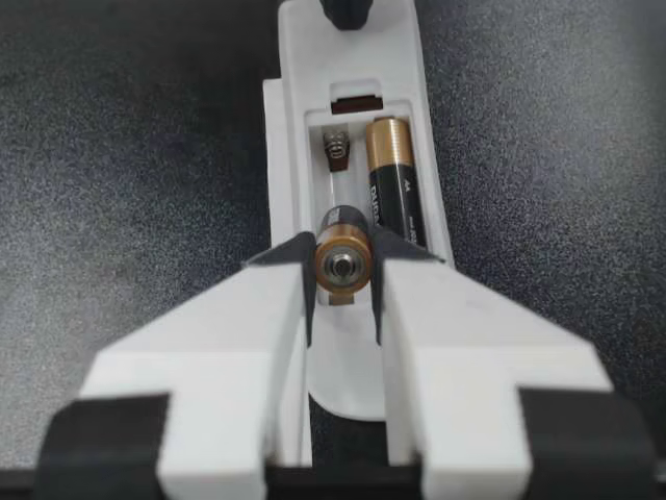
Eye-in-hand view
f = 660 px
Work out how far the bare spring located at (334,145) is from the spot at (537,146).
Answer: Approximately 6.9 cm.
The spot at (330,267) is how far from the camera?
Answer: It's about 12.7 cm away.
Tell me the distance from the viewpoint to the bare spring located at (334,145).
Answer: It's roughly 20.5 cm from the lens.
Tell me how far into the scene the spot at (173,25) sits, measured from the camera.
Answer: Close to 24.7 cm.
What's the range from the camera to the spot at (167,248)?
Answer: About 21.4 cm from the camera.
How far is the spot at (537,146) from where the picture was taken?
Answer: About 22.0 cm.
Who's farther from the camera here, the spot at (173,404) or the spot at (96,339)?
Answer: The spot at (96,339) is farther.
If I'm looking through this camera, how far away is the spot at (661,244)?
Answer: Estimated at 20.5 cm.
